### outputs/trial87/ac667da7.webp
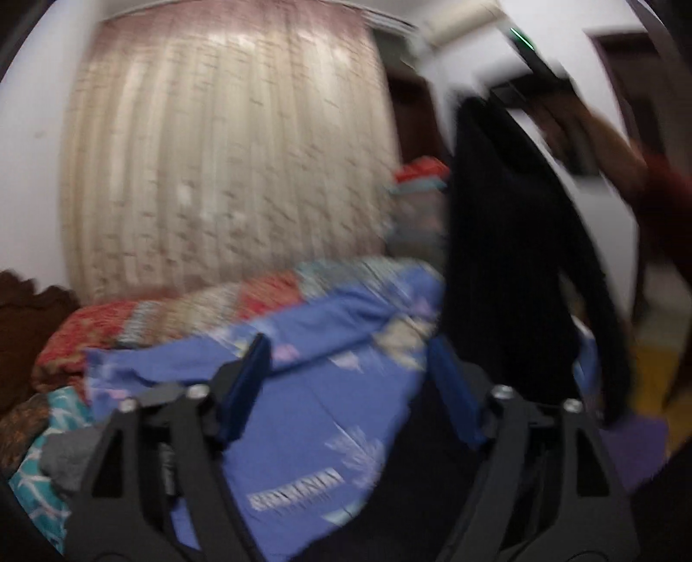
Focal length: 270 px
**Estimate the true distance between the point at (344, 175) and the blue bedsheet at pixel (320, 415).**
The direct distance between the point at (344, 175) and the blue bedsheet at pixel (320, 415) works out to 4.8 feet.

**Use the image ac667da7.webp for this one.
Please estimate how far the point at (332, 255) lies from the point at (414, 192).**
The actual distance between the point at (332, 255) and the point at (414, 192) is close to 2.1 feet.

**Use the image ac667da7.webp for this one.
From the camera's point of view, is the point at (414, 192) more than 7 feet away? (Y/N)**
N

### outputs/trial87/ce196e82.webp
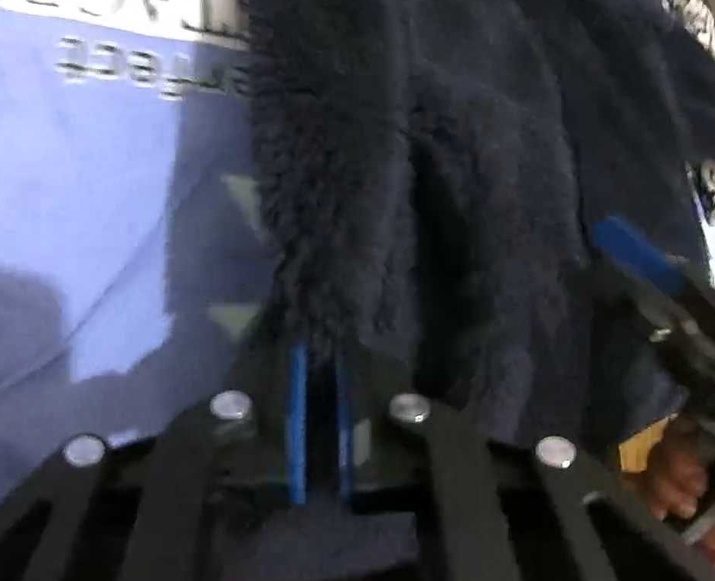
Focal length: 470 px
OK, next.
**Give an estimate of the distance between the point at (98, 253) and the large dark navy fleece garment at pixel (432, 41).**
A straight line from the point at (98, 253) to the large dark navy fleece garment at pixel (432, 41) would be 0.6 feet long.

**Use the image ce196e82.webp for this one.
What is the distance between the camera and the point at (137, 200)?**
From where the picture was taken, the point at (137, 200) is about 0.5 feet away.

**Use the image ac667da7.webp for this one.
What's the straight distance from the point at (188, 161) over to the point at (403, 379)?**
Measured in 3D, the distance from the point at (188, 161) to the point at (403, 379) is 4.8 feet.

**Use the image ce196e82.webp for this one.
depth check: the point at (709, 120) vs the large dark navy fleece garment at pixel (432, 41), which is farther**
Of the point at (709, 120) and the large dark navy fleece garment at pixel (432, 41), the one with the larger depth is the point at (709, 120).

